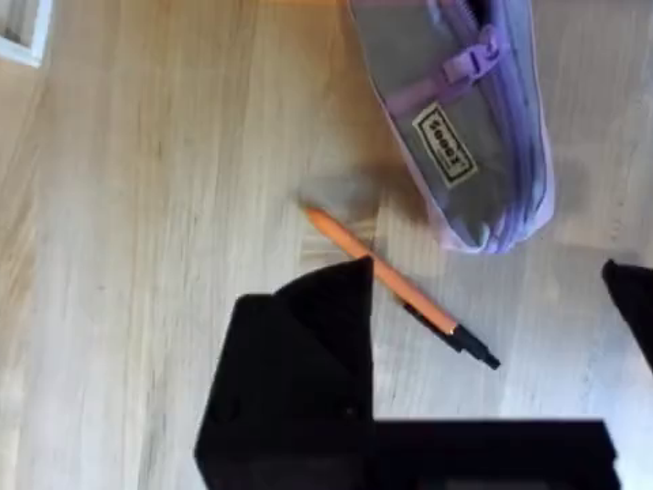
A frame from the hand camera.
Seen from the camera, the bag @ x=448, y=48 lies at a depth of 8.9 inches.
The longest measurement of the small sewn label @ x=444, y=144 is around 1.6 inches.
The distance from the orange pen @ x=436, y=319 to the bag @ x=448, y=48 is 5.9 inches.
